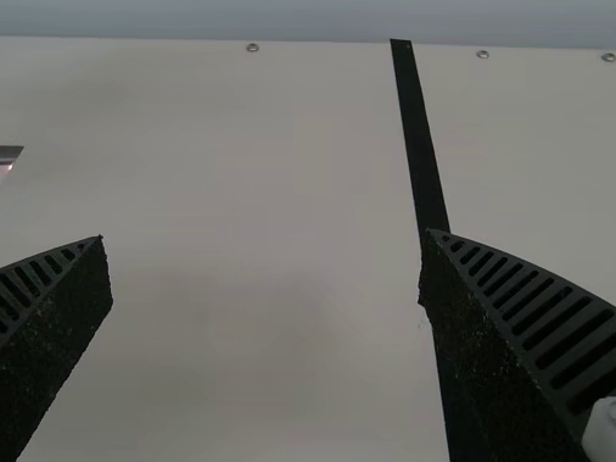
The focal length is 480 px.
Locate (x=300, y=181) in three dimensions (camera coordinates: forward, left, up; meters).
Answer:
(0.399, 0.007, 0.041)

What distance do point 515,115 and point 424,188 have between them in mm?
146

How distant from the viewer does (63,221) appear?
0.364m

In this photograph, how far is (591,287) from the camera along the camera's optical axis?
1.111 feet

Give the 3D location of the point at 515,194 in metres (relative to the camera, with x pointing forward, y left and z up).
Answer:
(0.395, -0.169, 0.029)

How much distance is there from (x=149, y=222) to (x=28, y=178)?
0.404 feet

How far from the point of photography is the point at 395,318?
1.037ft

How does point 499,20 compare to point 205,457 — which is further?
point 499,20

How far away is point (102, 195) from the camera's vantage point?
1.257 ft

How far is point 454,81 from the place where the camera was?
19.66 inches

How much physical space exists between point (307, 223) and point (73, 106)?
27.2 centimetres

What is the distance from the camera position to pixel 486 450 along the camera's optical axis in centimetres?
26.0

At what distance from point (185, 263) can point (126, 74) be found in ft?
0.867

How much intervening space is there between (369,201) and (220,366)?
0.577 ft

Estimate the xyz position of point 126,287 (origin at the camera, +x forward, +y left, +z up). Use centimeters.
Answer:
(32.6, 12.6, -3.9)

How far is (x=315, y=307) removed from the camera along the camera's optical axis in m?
0.320

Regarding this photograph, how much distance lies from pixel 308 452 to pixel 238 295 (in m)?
0.113

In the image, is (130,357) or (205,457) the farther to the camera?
(130,357)

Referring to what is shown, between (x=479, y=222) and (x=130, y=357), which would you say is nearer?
(x=130, y=357)

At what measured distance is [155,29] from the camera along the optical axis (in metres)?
0.592

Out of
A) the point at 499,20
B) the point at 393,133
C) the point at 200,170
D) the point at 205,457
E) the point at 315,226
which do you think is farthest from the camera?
the point at 499,20

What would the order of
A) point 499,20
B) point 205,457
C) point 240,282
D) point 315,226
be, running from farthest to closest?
point 499,20, point 315,226, point 240,282, point 205,457

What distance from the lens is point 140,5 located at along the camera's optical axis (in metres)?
0.572
